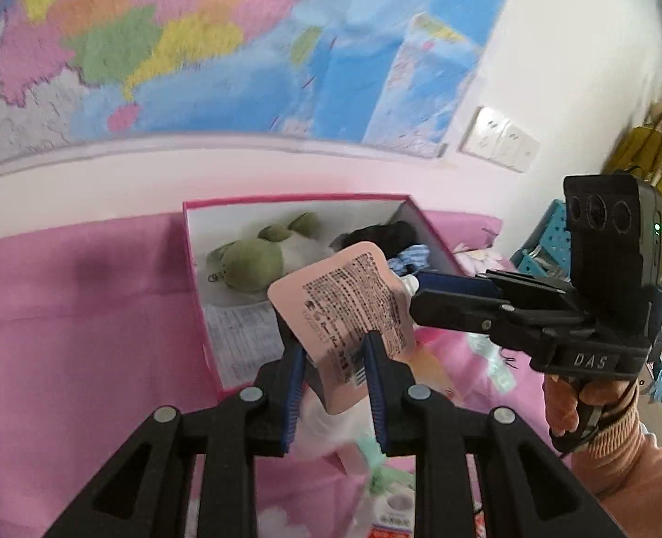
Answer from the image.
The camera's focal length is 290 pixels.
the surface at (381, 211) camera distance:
36.9 centimetres
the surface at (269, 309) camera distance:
28.4 centimetres
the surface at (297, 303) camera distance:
12.0 centimetres
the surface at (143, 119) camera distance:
20.2 centimetres
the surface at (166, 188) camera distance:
27.1 centimetres
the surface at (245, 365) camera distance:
23.7 centimetres
